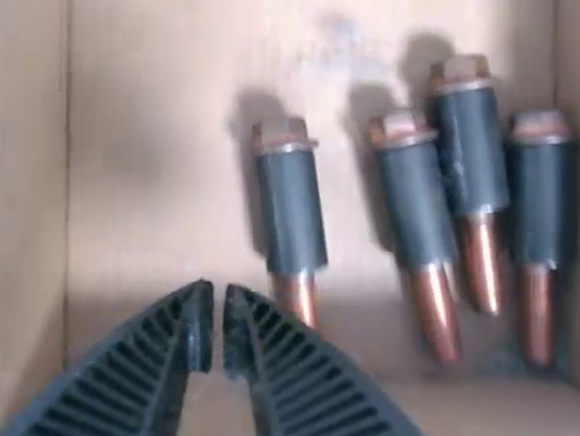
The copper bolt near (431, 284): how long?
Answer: 3.0 cm
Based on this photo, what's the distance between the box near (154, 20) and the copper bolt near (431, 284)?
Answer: 11.4 cm
